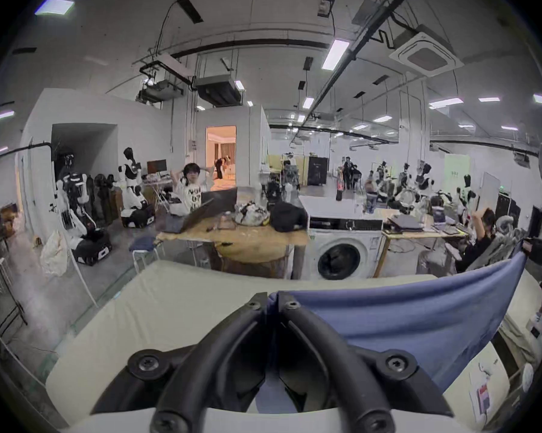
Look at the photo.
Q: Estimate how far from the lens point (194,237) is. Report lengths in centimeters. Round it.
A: 101
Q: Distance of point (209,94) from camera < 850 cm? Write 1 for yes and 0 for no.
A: 1
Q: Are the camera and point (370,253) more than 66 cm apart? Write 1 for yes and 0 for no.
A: 1
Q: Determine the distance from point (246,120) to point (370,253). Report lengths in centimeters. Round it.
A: 560
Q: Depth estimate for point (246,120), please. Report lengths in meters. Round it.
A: 5.22
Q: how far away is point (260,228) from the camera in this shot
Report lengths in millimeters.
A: 1166
